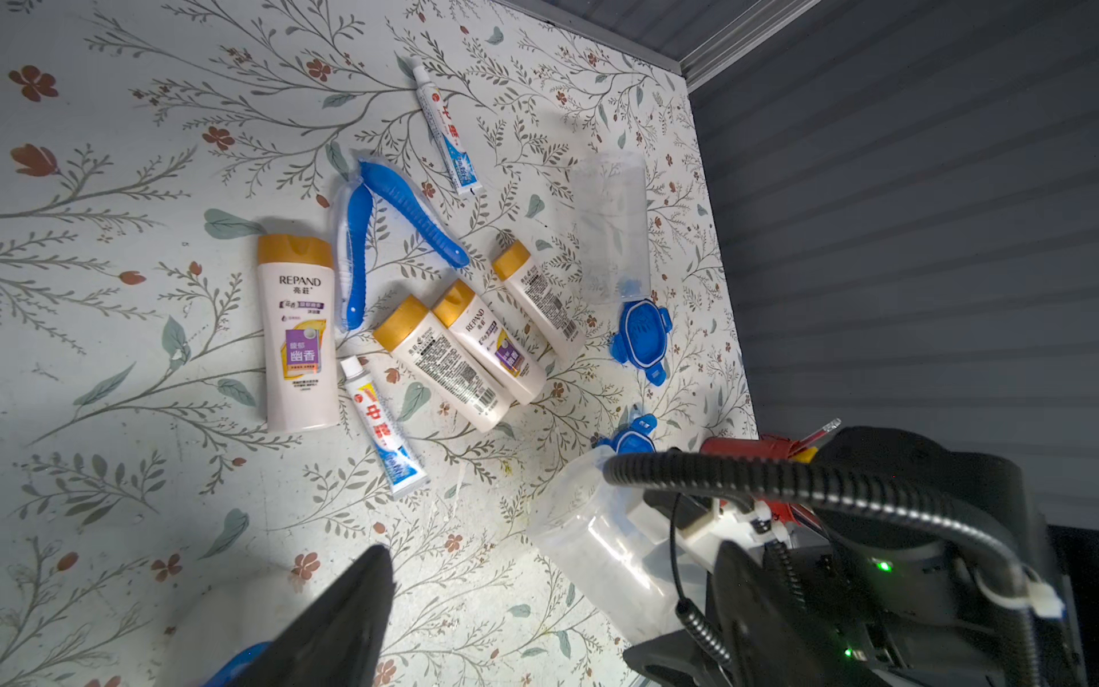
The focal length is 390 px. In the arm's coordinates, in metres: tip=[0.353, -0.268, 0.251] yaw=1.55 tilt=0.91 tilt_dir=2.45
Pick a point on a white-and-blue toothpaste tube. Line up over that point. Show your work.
White-and-blue toothpaste tube: at (406, 473)
Where the gripper would land: (343, 474)
Error right in the image ≈ 0.039 m
Error up in the image ≈ 0.000 m
Image right, in the arm's axes = (cos(yaw), sin(yaw)) = (cos(1.55), sin(1.55)) = (0.021, 1.000)
Image up, in the arm's axes = (-sin(yaw), cos(yaw)) = (-1.000, 0.021)
Move = error right × image right + error up × image up = 0.039 × (0.021, 1.000) + 0.000 × (-1.000, 0.021) = (0.001, 0.039) m
Target = tip + move = (0.353, -0.268) + (0.001, 0.039) = (0.354, -0.229) m
Distance to move = √(0.001² + 0.039²) = 0.039 m
Already lined up (within 0.02 m)? 0.039 ≥ 0.02, so no
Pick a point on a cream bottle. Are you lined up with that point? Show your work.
Cream bottle: at (463, 313)
Where the gripper would land: (343, 474)
Error right in the image ≈ 0.073 m
Error up in the image ≈ 0.116 m
Image right, in the arm's axes = (cos(yaw), sin(yaw)) = (cos(1.55), sin(1.55)) = (0.021, 1.000)
Image up, in the arm's axes = (-sin(yaw), cos(yaw)) = (-1.000, 0.021)
Move = error right × image right + error up × image up = 0.073 × (0.021, 1.000) + 0.116 × (-1.000, 0.021) = (-0.114, 0.075) m
Target = tip + move = (0.353, -0.268) + (-0.114, 0.075) = (0.239, -0.193) m
Distance to move = √((-0.114)² + 0.075²) = 0.136 m
Lined up (within 0.02 m)? 0.136 ≥ 0.02, so no
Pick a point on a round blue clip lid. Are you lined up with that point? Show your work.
Round blue clip lid: at (639, 344)
Where the gripper would land: (343, 474)
Error right in the image ≈ 0.321 m
Error up in the image ≈ 0.124 m
Image right, in the arm's axes = (cos(yaw), sin(yaw)) = (cos(1.55), sin(1.55)) = (0.021, 1.000)
Image up, in the arm's axes = (-sin(yaw), cos(yaw)) = (-1.000, 0.021)
Move = error right × image right + error up × image up = 0.321 × (0.021, 1.000) + 0.124 × (-1.000, 0.021) = (-0.117, 0.324) m
Target = tip + move = (0.353, -0.268) + (-0.117, 0.324) = (0.236, 0.056) m
Distance to move = √((-0.117)² + 0.324²) = 0.344 m
Lined up (within 0.02 m)? 0.344 ≥ 0.02, so no
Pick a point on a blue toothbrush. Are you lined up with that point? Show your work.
Blue toothbrush: at (383, 180)
Where the gripper would land: (343, 474)
Error right in the image ≈ 0.005 m
Error up in the image ≈ 0.204 m
Image right, in the arm's axes = (cos(yaw), sin(yaw)) = (cos(1.55), sin(1.55)) = (0.021, 1.000)
Image up, in the arm's axes = (-sin(yaw), cos(yaw)) = (-1.000, 0.021)
Move = error right × image right + error up × image up = 0.005 × (0.021, 1.000) + 0.204 × (-1.000, 0.021) = (-0.204, 0.009) m
Target = tip + move = (0.353, -0.268) + (-0.204, 0.009) = (0.149, -0.259) m
Distance to move = √((-0.204)² + 0.009²) = 0.204 m
Lined up (within 0.02 m)? 0.204 ≥ 0.02, so no
